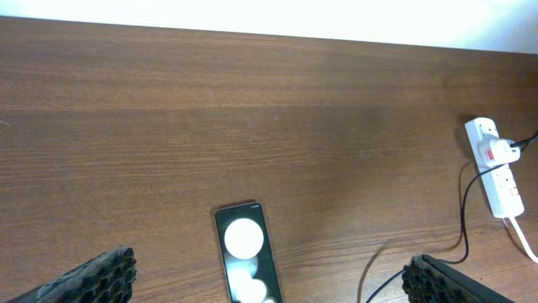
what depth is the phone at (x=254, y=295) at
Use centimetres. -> Around 40.9 cm.
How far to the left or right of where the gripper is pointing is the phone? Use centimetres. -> 3.0 cm left.
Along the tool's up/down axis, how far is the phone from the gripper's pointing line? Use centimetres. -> 27.2 cm down.
